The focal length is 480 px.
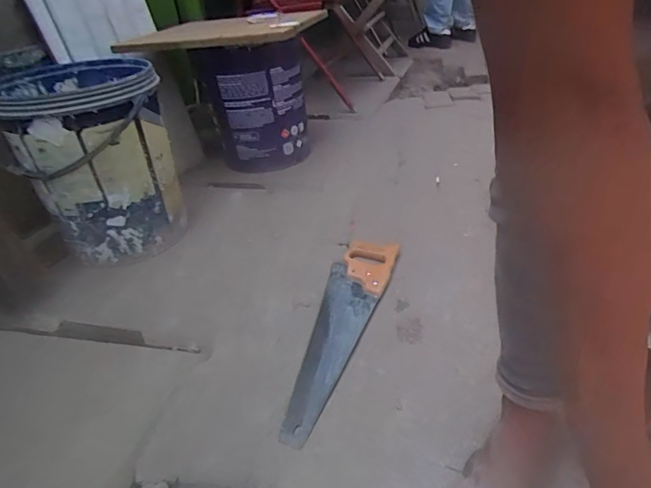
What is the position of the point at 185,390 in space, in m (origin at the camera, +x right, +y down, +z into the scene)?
(-0.212, 0.222, 0.744)

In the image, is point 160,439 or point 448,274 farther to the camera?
point 448,274

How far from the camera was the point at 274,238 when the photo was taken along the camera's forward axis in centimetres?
109.0

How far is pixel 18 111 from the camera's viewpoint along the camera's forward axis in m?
0.841

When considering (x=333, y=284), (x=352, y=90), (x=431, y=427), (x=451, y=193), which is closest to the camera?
(x=431, y=427)

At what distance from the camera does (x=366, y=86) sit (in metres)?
1.923

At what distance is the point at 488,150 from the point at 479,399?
85.1 cm

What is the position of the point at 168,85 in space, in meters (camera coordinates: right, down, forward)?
(-0.447, -0.453, 1.406)

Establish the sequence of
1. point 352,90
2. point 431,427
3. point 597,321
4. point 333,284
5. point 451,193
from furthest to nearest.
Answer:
point 352,90 → point 451,193 → point 333,284 → point 431,427 → point 597,321

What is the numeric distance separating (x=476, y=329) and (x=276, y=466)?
1.299 feet

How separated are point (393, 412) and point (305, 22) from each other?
3.262ft

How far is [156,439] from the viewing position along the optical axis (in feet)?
2.229

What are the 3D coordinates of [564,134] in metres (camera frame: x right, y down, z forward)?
(0.134, -0.062, 0.257)

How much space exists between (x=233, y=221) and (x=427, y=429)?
2.343 feet

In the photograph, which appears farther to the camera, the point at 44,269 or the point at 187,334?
the point at 44,269

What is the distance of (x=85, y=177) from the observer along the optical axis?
0.935m

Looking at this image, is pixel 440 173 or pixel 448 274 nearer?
pixel 448 274

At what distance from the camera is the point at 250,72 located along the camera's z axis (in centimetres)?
121.6

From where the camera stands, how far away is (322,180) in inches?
51.72

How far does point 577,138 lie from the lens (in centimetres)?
25.7

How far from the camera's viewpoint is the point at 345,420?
67.5cm

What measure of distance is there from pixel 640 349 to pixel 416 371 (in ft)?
1.582

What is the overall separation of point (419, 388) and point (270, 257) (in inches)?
17.72
